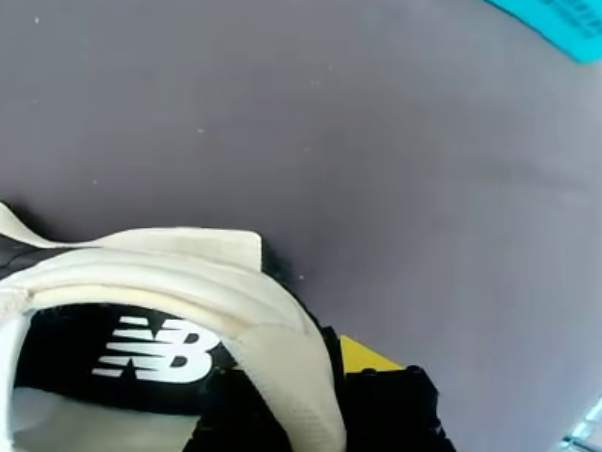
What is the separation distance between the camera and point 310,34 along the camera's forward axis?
0.601 ft

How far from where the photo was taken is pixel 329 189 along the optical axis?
19.0 centimetres

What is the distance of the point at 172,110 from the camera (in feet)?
0.530

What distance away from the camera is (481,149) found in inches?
8.95

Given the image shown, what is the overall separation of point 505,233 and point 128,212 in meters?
0.284

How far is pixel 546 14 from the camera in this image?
22.3 cm

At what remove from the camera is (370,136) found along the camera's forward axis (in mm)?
197

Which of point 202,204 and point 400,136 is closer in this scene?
point 202,204

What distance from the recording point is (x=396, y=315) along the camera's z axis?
8.11 inches

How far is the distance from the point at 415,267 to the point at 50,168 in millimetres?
242

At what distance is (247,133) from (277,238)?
6.2 centimetres

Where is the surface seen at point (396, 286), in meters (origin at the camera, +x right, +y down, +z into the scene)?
(0.063, 0.041, 0.205)

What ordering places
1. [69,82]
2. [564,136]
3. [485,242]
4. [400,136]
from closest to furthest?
[69,82], [400,136], [485,242], [564,136]

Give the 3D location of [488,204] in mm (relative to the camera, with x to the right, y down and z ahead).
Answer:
(154, -17, 231)

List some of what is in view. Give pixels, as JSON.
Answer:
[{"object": "dark insole", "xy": [116, 355]}]

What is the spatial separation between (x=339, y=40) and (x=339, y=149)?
0.257ft

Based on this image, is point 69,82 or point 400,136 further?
point 400,136

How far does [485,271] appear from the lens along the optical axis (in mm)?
231
